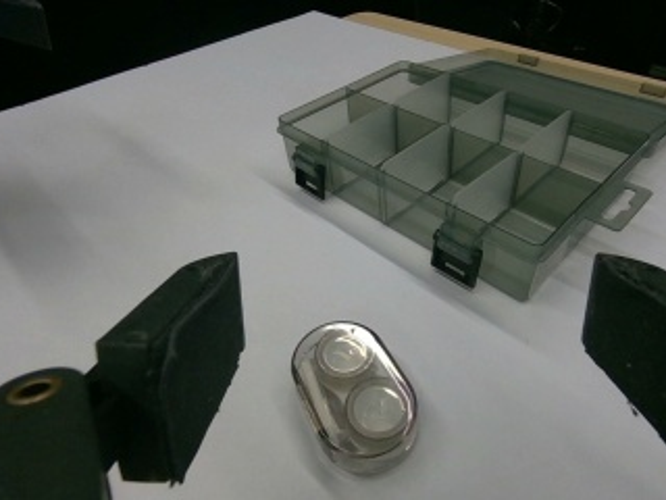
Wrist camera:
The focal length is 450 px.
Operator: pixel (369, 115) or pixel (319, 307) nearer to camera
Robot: Pixel (319, 307)
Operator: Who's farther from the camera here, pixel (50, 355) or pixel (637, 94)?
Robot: Pixel (637, 94)
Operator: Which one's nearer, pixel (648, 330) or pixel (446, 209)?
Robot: Pixel (648, 330)
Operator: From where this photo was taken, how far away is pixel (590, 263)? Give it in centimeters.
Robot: Approximately 23.5 cm
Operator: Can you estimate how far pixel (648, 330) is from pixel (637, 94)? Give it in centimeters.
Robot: Approximately 37.5 cm
